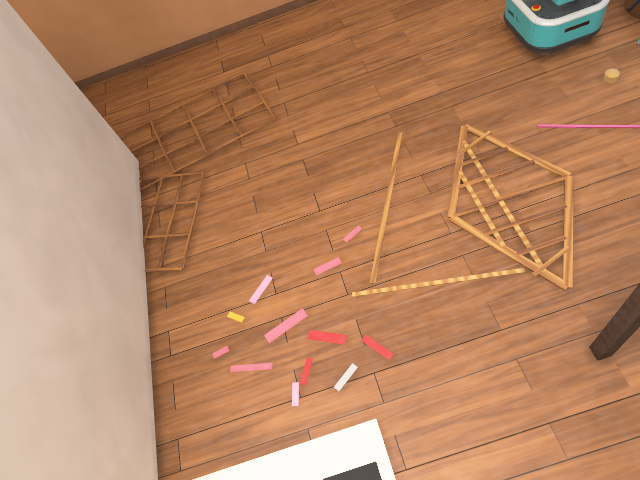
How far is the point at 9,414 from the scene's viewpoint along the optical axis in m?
1.349

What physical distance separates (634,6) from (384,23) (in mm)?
1438

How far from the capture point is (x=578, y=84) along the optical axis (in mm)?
2591

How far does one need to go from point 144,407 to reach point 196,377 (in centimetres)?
24.9

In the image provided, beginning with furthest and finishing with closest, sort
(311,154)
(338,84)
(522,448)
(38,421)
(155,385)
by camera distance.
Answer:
(338,84) > (311,154) > (155,385) > (522,448) > (38,421)

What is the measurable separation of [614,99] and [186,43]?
284.3 centimetres

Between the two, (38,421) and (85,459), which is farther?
(85,459)

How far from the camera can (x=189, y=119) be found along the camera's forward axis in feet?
10.257

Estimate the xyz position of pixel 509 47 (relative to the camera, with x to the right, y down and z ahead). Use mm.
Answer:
(1138, -1156, 2851)

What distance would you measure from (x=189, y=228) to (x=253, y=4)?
1835 millimetres

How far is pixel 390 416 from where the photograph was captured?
6.307 ft

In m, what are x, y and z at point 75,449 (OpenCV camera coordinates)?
(-0.805, 0.690, 1.564)

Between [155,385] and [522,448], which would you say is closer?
[522,448]

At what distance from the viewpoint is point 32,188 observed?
182.5cm

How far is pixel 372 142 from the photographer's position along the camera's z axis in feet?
8.854

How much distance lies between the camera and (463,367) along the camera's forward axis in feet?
6.427

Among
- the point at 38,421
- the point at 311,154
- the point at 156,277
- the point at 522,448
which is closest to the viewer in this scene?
the point at 38,421

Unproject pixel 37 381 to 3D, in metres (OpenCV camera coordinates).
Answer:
(-0.893, 0.447, 1.501)

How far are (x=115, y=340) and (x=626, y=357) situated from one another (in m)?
2.076

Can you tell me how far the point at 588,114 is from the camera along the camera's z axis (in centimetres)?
247.5

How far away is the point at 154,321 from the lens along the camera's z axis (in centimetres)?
239.9

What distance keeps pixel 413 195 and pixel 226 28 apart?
6.836 feet
